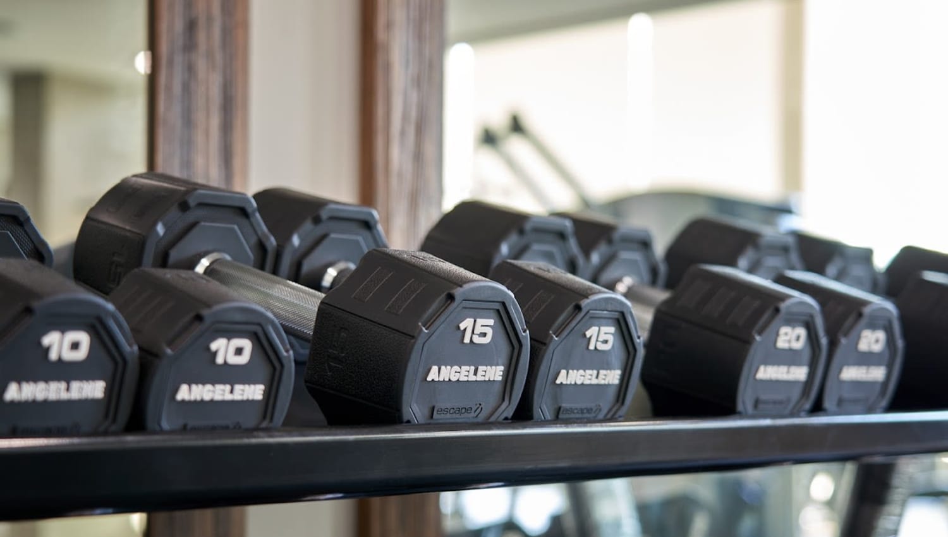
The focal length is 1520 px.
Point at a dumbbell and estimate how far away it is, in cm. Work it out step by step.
Pixel: (356, 325)
Edge pixels: (94, 208), (519, 385)
Span in the image = √((519 - 94)² + (385 - 208)²) = 460 px
Real span ≈ 27.3 cm
Depth = focal length · real span / span in the image = 1520 · 27.3 / 460 = 90.2 cm
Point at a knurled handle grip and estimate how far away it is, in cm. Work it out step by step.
Pixel: (267, 294)
Edge pixels: (204, 259), (315, 319)
Span in the image = √((315 - 204)² + (319 - 259)²) = 126 px
Real span ≈ 8.0 cm
Depth = focal length · real span / span in the image = 1520 · 8.0 / 126 = 96.5 cm
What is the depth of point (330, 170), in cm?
142.6
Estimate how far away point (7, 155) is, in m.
1.253
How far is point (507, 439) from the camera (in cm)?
87.5
